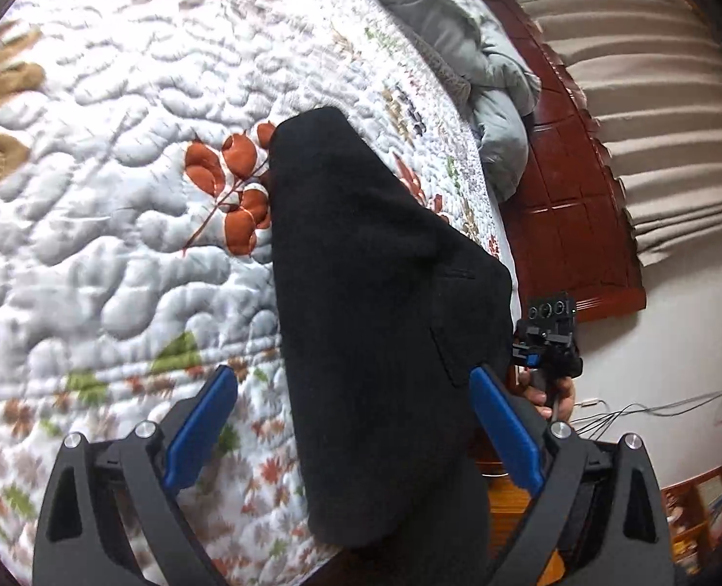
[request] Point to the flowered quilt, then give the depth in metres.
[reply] (108, 261), 0.08 m
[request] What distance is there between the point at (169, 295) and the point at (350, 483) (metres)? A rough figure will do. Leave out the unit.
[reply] 0.13
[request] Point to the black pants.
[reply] (370, 309)
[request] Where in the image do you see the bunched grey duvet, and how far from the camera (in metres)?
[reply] (497, 82), 0.69 m
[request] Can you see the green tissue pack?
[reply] no
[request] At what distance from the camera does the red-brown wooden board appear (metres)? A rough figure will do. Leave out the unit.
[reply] 0.91
